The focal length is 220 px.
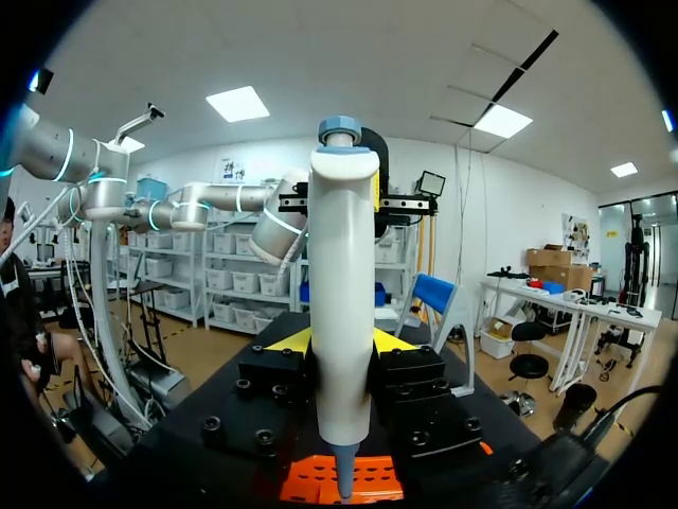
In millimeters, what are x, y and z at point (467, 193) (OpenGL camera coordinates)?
(1724, 758, -2703)

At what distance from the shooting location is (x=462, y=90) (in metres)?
1.534

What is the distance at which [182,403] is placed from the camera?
282mm

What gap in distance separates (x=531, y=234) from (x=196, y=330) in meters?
4.991

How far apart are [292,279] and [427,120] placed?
7.815ft

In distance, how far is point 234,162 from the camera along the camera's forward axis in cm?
283.9

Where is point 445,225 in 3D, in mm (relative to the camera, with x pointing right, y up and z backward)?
(1327, 296, -2695)

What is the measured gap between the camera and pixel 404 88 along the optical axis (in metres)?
1.711

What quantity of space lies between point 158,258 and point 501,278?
15.764 feet

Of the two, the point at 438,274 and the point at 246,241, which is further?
the point at 438,274

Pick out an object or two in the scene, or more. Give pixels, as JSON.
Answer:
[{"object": "white pipette", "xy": [344, 308]}]

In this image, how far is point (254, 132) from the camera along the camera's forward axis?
103.78 inches

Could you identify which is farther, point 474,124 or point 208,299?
point 208,299

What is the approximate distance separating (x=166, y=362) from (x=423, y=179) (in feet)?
9.462

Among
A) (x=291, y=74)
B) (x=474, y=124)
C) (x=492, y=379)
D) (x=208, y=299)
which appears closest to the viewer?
(x=492, y=379)

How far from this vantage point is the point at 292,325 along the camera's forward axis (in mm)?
905

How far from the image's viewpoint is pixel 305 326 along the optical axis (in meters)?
0.904

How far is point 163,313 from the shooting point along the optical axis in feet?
7.937
